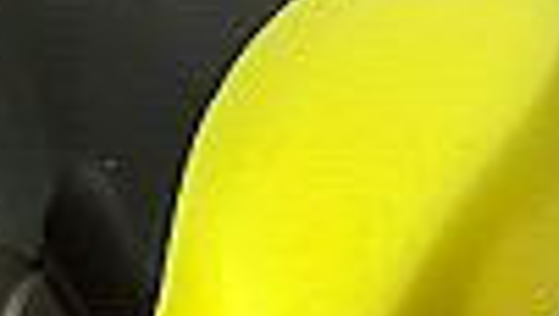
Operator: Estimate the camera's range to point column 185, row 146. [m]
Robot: 0.291 meters
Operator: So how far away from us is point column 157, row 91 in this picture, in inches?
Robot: 11.6 inches
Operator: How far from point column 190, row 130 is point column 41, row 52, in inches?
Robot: 5.6 inches
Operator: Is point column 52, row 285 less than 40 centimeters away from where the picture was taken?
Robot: Yep
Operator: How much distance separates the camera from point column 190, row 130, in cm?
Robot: 28.8 centimeters
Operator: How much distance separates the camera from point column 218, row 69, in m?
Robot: 0.275 meters
